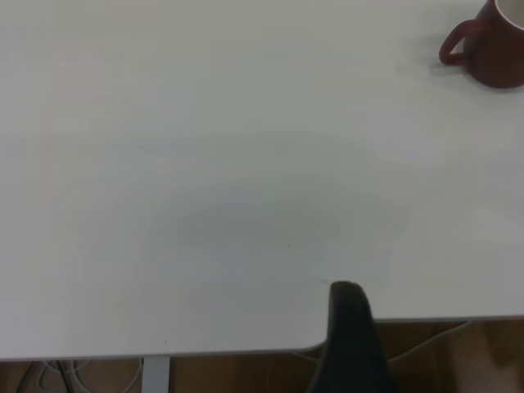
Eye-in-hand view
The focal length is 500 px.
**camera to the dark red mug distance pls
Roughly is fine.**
54cm or so.

